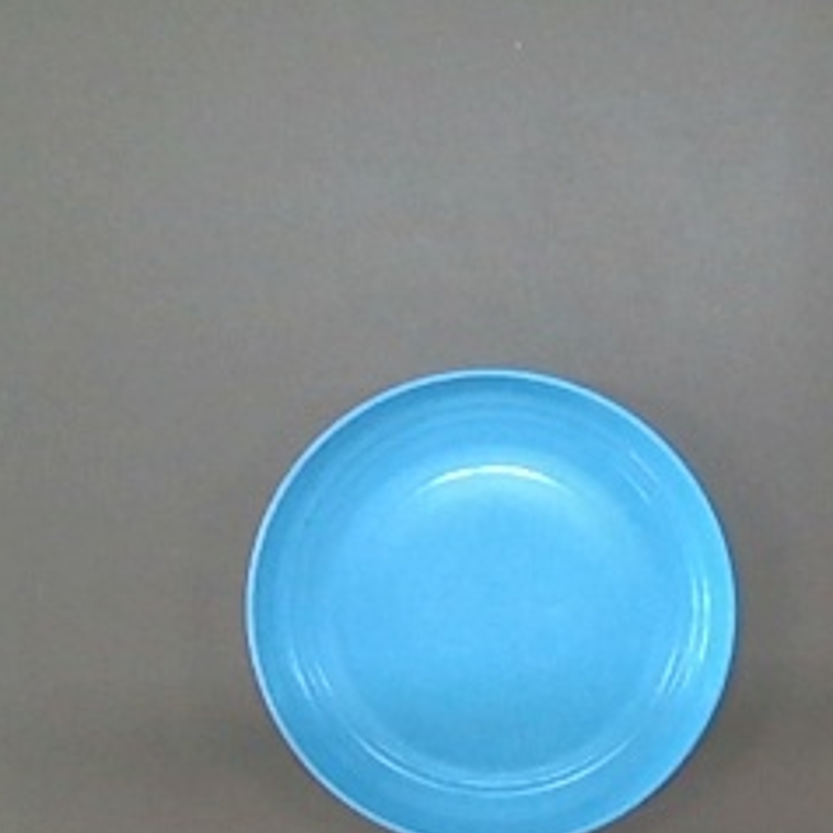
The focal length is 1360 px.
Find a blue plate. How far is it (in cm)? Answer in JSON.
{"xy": [491, 589], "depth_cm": 56.9}
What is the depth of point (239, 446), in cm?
56.3
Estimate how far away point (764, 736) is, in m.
0.585
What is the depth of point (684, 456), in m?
0.568
